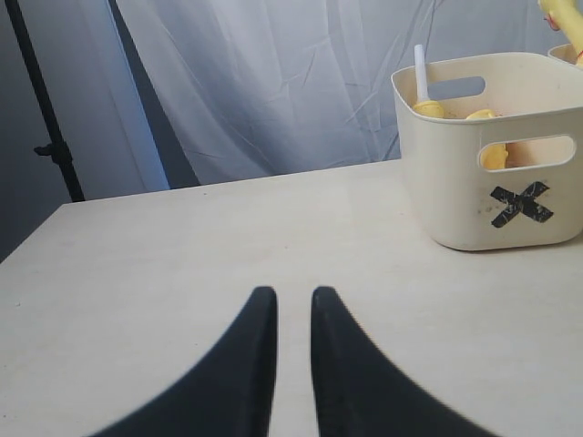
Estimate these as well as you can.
1. Which one's further back, the surface at (240,61) or the surface at (91,189)?
surface at (91,189)
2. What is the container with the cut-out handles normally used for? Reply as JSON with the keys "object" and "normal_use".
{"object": "basket", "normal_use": "storing and carrying items"}
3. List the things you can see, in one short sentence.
I can see a table, a cream basket with yellow and white items in it, a black pole, a greyish sheet in the background and the dark fingers of my gripper.
4. Need to know the nearer one: the surface at (247,403) or the black stand pole seen at (42,101).
surface at (247,403)
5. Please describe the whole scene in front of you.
I'm looking across a pale, mostly empty tabletop, with my two dark gripper fingers blurred at the bottom of the view. A cream basket with a dark tape cross on its side stands at the right, holding some yellow and white items. Behind the table hangs a greyish sheet, and a black pole leans at the far left.
